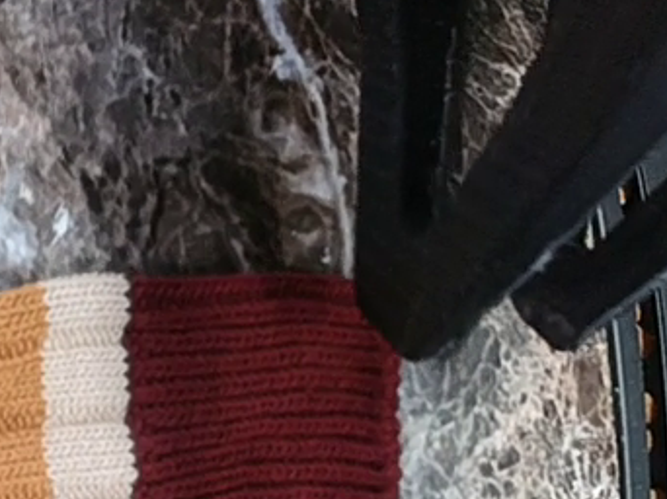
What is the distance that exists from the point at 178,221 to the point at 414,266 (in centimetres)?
4.2

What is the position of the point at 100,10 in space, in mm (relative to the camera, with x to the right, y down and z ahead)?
(-37, -39, 99)

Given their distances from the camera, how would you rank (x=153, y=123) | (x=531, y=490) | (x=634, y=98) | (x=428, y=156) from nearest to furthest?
(x=634, y=98) → (x=428, y=156) → (x=153, y=123) → (x=531, y=490)

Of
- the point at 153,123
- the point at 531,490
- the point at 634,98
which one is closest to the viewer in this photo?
the point at 634,98

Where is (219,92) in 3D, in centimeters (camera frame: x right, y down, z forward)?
(-1.8, -2.5, 10.6)

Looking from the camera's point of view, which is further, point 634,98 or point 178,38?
point 178,38

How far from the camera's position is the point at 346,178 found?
0.11 metres

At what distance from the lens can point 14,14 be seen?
0.304ft

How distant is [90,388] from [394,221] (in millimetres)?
47

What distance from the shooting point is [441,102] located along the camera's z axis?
7.8 centimetres

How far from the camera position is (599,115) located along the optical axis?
0.05 metres

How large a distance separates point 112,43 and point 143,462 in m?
0.06

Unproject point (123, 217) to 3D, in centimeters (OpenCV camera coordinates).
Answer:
(-3.1, -0.5, 9.6)

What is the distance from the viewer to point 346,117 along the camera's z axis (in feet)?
0.38

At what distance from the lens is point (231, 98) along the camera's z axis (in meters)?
0.11

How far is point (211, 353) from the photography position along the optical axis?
95 mm

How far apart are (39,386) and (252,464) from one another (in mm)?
33

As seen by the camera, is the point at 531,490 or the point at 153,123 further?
the point at 531,490

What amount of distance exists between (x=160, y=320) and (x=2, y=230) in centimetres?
2.7

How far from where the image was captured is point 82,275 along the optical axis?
0.09m

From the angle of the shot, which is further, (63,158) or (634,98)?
(63,158)

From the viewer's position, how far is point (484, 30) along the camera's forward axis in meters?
0.13

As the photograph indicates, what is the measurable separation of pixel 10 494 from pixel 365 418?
0.05 m
